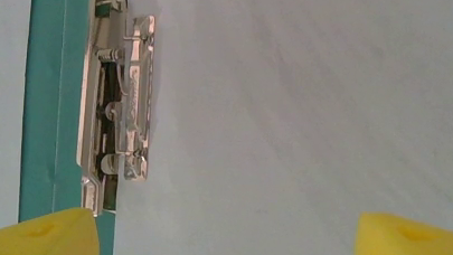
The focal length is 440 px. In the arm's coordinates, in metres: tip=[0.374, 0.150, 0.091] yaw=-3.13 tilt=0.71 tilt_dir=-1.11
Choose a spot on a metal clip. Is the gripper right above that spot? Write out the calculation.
Metal clip: pixel (115, 106)
Where the gripper would land: (297, 199)
Gap right in the picture ~ -0.079 m
Gap up in the picture ~ 0.037 m
Picture right, in the arm's axes = (cos(yaw), sin(yaw)) = (cos(-3.13), sin(-3.13)) = (-1.000, -0.012)
Picture up, in the arm's axes = (-sin(yaw), cos(yaw)) = (0.012, -1.000)
Move = gap right * picture right + gap up * picture up = -0.079 * (-1.000, -0.012) + 0.037 * (0.012, -1.000) = (0.079, -0.036) m
New position = tip + move = (0.374, 0.150) + (0.079, -0.036) = (0.453, 0.114) m
Length of the move = sqrt(0.079**2 + (-0.036)**2) = 0.087 m
Lined up (within 0.02 m)? 0.087 >= 0.02, so no
